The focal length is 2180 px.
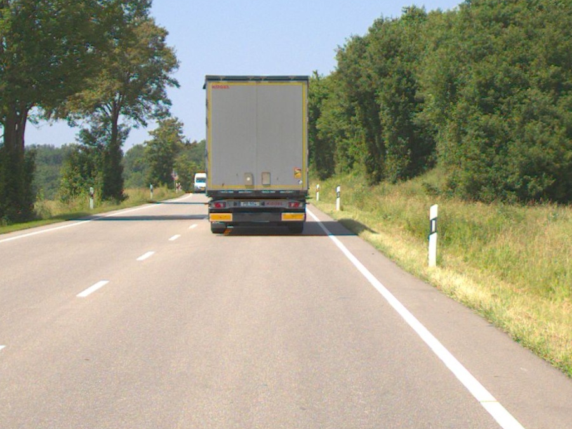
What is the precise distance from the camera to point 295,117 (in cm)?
5321

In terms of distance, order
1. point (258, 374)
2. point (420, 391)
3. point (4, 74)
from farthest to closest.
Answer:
1. point (4, 74)
2. point (258, 374)
3. point (420, 391)

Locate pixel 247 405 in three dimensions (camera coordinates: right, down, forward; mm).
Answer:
(-260, 1264, 14517)

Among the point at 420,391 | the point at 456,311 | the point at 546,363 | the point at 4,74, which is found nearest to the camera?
the point at 420,391

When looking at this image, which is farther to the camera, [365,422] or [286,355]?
[286,355]

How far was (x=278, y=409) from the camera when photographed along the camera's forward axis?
14216 millimetres

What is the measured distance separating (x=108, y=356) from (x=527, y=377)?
3632 millimetres

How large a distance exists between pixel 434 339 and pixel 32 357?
4156 mm

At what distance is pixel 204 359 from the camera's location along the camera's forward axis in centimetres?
1800

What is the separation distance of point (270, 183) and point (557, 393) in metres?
38.0

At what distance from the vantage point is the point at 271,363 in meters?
17.6

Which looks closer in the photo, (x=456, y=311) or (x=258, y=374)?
(x=258, y=374)

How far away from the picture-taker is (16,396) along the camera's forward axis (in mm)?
14969

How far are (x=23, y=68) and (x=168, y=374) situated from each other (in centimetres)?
5810

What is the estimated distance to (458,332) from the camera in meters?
20.8

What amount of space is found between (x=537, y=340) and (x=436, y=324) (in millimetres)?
2433

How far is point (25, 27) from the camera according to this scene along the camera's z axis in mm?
73113

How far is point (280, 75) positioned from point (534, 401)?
127 ft

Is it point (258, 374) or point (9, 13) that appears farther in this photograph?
point (9, 13)

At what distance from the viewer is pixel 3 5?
243 ft

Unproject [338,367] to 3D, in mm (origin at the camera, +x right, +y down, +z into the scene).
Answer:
(424, 1232, 17596)

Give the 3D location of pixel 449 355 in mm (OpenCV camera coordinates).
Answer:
(1379, 1185, 18394)

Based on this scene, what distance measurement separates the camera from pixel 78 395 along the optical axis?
593 inches
